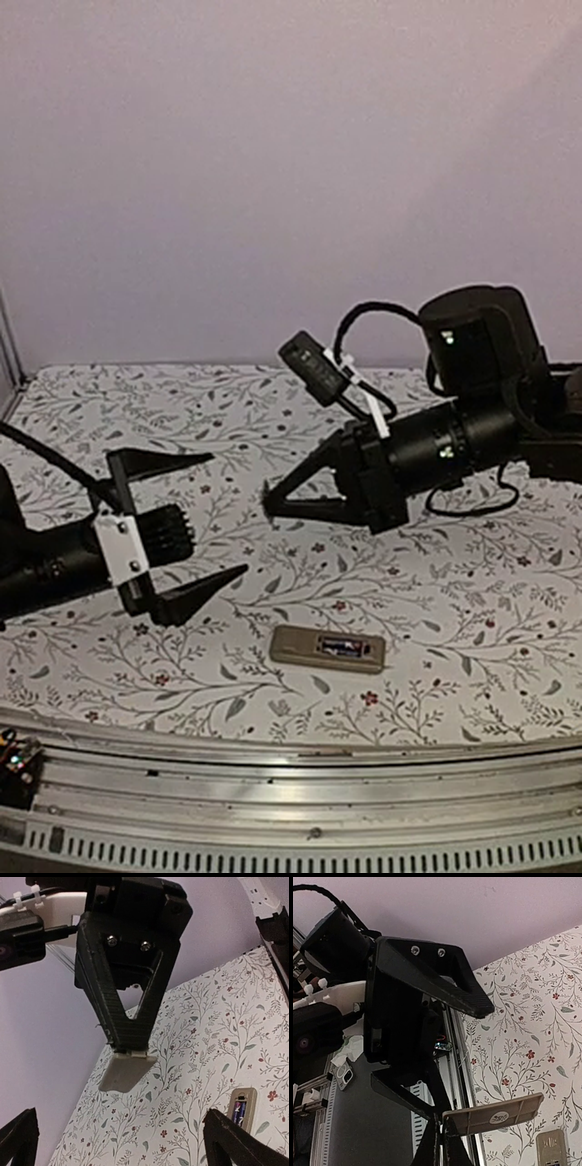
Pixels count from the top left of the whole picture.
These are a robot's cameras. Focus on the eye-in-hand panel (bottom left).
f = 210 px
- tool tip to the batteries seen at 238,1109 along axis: 0.13 metres
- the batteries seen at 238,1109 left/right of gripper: right
